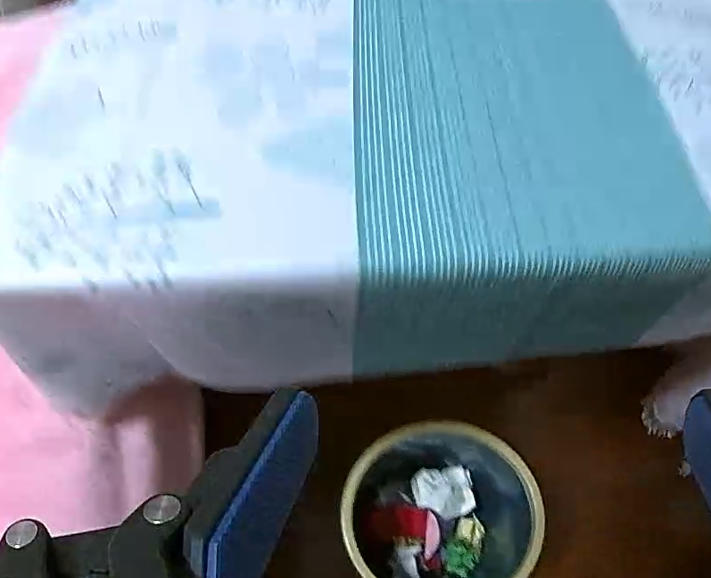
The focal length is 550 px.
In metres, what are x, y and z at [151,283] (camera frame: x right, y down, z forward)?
(-0.126, -0.002, 0.319)

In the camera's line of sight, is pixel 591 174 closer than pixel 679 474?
Yes

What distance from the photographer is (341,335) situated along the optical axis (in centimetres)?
37.9

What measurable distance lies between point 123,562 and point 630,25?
1.906 feet

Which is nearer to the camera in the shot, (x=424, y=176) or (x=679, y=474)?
(x=424, y=176)

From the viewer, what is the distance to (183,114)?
375 millimetres

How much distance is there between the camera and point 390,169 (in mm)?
357

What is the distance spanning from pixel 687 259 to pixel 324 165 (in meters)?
0.27

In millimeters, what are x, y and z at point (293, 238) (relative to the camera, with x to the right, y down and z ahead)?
(-38, -30, 331)

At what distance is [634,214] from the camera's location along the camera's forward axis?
0.35 m

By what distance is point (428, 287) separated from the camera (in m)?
0.33

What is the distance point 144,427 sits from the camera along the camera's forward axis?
0.46 meters

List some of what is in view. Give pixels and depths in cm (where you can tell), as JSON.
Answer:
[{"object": "tabletop", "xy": [191, 144], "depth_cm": 36.2}, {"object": "teal striped runner", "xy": [512, 144], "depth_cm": 37.3}, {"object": "trash", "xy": [427, 523]}, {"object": "round waste bin", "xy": [529, 547], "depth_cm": 69.6}]

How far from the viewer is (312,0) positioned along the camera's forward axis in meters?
0.44

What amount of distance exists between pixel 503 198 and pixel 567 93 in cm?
13.2

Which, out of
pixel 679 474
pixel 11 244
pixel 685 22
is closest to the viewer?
pixel 11 244

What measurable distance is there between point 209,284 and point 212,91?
0.16m

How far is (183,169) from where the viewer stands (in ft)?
1.16
